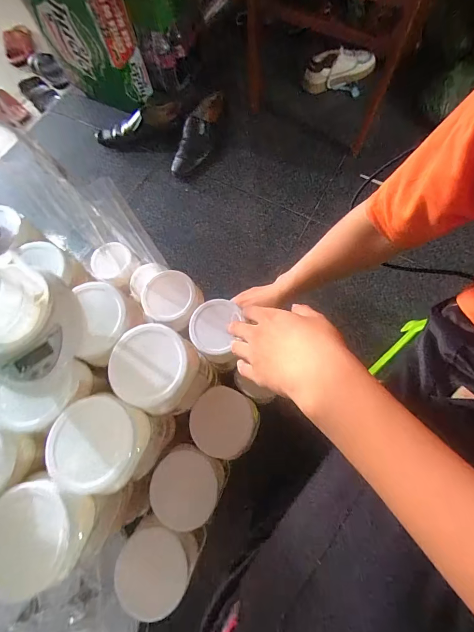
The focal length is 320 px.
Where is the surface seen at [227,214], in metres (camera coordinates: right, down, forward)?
(-0.026, -0.296, 0.891)

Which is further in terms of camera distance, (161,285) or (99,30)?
(99,30)

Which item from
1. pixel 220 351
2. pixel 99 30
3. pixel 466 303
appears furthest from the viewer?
pixel 99 30

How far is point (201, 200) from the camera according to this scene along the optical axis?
2.969 ft

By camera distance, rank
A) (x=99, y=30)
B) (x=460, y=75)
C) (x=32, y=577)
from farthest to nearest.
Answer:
(x=460, y=75), (x=99, y=30), (x=32, y=577)

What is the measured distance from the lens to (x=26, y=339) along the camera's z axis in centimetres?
35.4

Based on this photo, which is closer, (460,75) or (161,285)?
(161,285)

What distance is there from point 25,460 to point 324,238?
473 millimetres

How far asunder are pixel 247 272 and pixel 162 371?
51.4 centimetres

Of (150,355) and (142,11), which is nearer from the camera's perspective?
(150,355)

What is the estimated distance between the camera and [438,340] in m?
0.35

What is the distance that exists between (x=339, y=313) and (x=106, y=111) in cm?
102.9

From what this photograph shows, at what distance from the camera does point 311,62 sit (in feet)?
3.10

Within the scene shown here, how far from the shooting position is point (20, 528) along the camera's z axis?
33.7 cm

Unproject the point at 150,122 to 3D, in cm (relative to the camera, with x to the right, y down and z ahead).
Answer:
(-27.1, -61.4, 94.5)

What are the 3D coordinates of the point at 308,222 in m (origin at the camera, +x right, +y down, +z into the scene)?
(0.198, -0.266, 0.864)

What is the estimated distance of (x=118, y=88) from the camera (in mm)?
969

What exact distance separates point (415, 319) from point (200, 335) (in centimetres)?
54.5

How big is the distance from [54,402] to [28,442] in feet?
0.22

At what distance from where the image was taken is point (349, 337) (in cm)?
78.2

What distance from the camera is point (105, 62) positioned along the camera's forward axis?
876 millimetres

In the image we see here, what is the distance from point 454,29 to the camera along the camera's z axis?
0.97 m

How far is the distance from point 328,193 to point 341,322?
37.1cm
